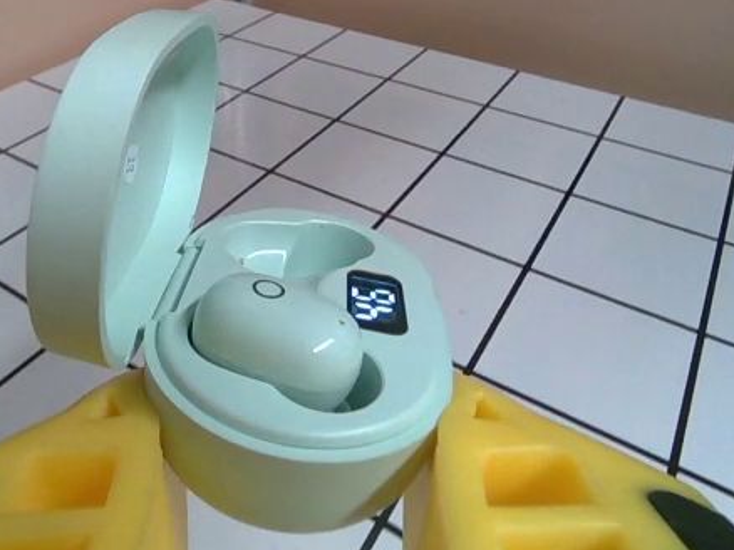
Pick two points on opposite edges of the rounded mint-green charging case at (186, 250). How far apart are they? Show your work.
Actual span ~ 5.8 cm
Edge pixels: (59, 104), (398, 496)
Span in the image = sqrt((398 - 59)**2 + (496 - 104)**2) = 518 px
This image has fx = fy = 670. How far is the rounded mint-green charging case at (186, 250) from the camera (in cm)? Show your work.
Depth = focal length * actual span / span in the image = 670 * 5.8 / 518 = 7.5 cm
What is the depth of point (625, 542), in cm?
5.9
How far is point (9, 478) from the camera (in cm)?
6.7
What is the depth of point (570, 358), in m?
0.360
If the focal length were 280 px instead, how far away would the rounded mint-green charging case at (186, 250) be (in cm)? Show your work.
Depth = focal length * actual span / span in the image = 280 * 5.8 / 518 = 3.1 cm
